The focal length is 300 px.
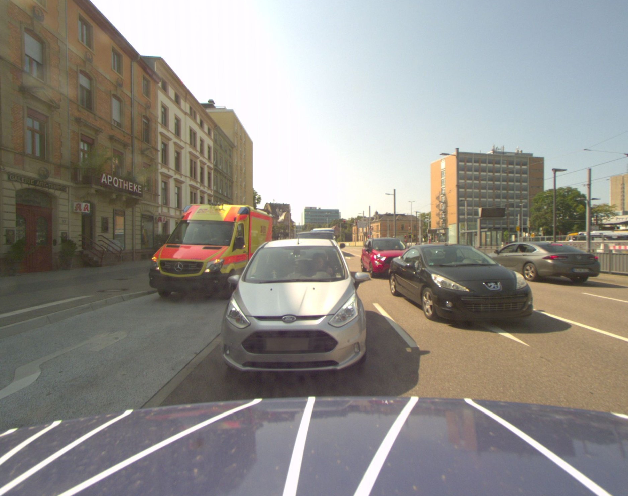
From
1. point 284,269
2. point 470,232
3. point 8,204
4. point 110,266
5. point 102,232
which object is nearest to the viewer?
point 284,269

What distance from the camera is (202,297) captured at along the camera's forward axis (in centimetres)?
729

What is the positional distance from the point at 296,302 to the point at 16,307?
753 cm

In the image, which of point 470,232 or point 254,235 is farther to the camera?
point 470,232

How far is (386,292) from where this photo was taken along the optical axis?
30.9ft

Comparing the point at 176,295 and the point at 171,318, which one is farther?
the point at 176,295

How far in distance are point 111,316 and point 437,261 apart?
7633 millimetres

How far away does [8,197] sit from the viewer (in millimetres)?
12893

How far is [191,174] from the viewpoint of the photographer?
1275 inches

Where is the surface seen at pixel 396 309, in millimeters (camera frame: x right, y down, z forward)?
(1924, 1447, 7158)

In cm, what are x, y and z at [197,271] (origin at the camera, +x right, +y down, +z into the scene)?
(-278, 55, 720)

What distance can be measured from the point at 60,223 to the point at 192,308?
13161mm

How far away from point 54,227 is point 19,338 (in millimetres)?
13791

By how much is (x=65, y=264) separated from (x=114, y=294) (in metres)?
9.56

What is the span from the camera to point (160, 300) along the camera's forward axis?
25.8ft

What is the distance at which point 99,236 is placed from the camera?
727 inches

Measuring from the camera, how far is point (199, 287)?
7161mm

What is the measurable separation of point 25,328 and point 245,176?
54.5 meters

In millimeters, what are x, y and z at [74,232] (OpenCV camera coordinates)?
(-13145, -854, 16608)

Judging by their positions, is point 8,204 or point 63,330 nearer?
point 63,330

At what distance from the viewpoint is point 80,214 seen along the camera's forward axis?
55.7ft

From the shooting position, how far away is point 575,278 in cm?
917

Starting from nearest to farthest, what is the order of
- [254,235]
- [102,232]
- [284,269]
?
[284,269]
[254,235]
[102,232]
